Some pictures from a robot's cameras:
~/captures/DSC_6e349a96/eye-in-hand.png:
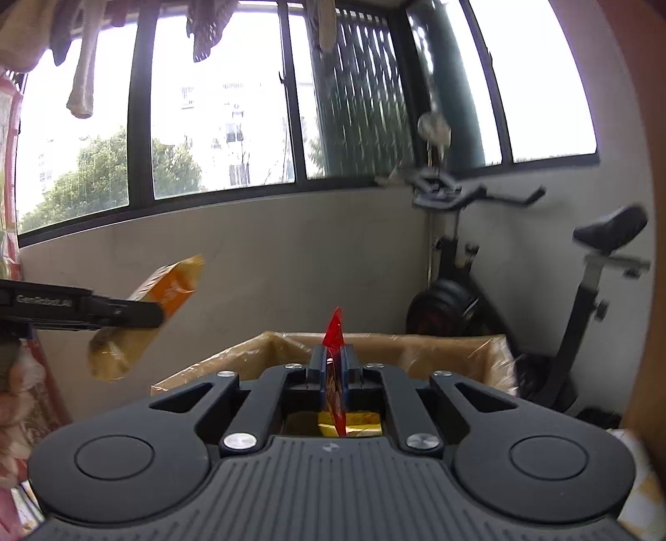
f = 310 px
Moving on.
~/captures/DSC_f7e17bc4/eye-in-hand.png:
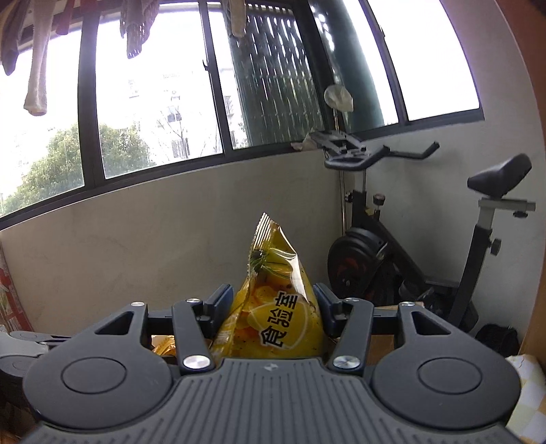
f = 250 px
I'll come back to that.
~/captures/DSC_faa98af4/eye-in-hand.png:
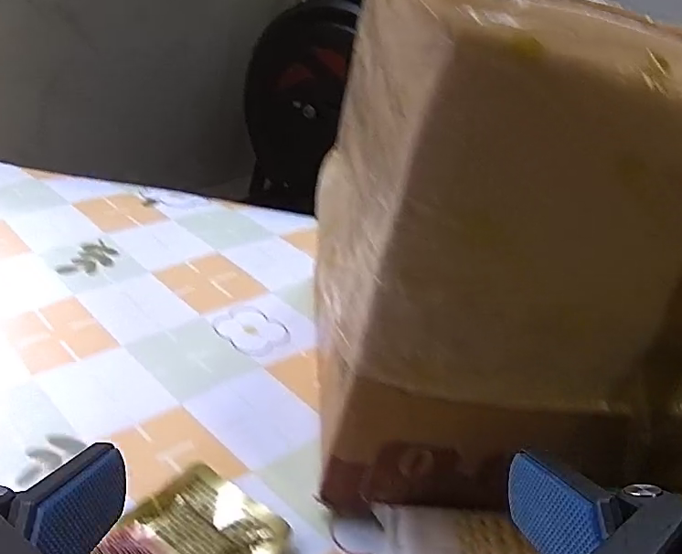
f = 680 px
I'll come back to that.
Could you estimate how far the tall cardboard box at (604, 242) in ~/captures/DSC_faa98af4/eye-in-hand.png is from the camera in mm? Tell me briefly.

Around 205 millimetres.

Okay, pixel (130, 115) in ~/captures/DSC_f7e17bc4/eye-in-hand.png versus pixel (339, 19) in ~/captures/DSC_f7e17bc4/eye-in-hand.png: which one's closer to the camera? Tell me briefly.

Looks like pixel (130, 115) in ~/captures/DSC_f7e17bc4/eye-in-hand.png.

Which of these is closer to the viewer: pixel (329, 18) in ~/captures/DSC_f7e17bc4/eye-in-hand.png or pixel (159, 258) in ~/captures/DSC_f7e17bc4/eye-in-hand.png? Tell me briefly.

Pixel (159, 258) in ~/captures/DSC_f7e17bc4/eye-in-hand.png is in front.

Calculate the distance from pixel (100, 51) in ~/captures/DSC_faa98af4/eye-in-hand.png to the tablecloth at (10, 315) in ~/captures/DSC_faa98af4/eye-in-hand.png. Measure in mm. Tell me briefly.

That's roughly 959 millimetres.

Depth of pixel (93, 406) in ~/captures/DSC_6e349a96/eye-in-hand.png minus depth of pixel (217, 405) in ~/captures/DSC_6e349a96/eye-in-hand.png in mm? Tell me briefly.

Pixel (93, 406) in ~/captures/DSC_6e349a96/eye-in-hand.png is farther by 904 millimetres.

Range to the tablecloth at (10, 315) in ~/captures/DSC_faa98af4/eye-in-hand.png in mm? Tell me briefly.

Close to 354 millimetres.

